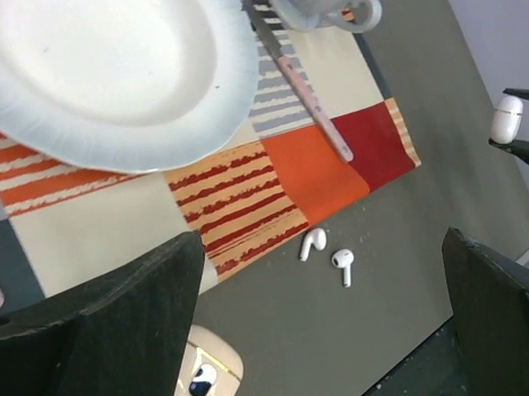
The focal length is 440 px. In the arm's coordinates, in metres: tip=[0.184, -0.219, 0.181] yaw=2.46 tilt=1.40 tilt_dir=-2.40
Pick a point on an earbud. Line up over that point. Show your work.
Earbud: at (316, 238)
Where the gripper would land: (140, 313)
Gap right in the picture: about 0.128 m
Gap up in the picture: about 0.076 m
Picture right, in the arm's axes = (cos(yaw), sin(yaw)) = (cos(2.46), sin(2.46)) = (-0.777, 0.630)
Picture up, in the arm's axes = (-sin(yaw), cos(yaw)) = (-0.630, -0.777)
Move = gap right * picture right + gap up * picture up = 0.128 * (-0.777, 0.630) + 0.076 * (-0.630, -0.777) = (-0.147, 0.022) m
Goal = tip + move = (0.184, -0.219) + (-0.147, 0.022) = (0.037, -0.197) m
Distance to move = sqrt((-0.147)^2 + 0.022^2) = 0.149 m
Already lined up (within 0.02 m)? 0.149 >= 0.02, so no
